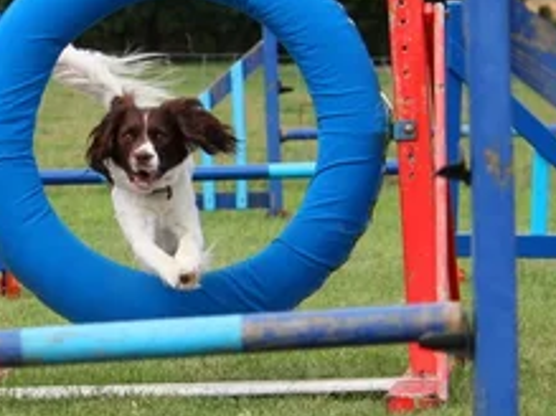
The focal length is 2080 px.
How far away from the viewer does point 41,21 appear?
6623 millimetres

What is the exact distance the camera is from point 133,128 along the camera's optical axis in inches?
279

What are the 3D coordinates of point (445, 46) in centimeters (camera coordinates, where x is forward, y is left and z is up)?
(731, -59, 56)

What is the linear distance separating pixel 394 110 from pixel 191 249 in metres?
0.82

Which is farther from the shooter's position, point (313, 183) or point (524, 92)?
point (524, 92)

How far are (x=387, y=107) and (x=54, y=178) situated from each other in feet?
5.54

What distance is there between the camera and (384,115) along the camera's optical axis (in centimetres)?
672

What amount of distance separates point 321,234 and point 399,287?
3.27m

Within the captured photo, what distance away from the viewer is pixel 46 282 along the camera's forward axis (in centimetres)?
654

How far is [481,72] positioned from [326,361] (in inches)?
153

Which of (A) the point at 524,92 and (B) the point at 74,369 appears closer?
(B) the point at 74,369

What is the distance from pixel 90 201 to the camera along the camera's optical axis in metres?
14.6

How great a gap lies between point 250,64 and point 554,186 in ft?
15.0

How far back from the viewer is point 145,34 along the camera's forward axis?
36206 millimetres

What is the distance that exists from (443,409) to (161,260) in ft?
3.43

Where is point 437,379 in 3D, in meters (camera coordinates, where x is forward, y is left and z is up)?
(6.66, -0.51, -0.55)

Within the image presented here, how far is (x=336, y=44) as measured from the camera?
6.57 m

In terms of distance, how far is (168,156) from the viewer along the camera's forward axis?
713 centimetres

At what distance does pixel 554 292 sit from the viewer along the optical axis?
971 cm

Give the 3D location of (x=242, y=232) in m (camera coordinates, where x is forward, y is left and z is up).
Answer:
(12.49, 0.21, -0.14)
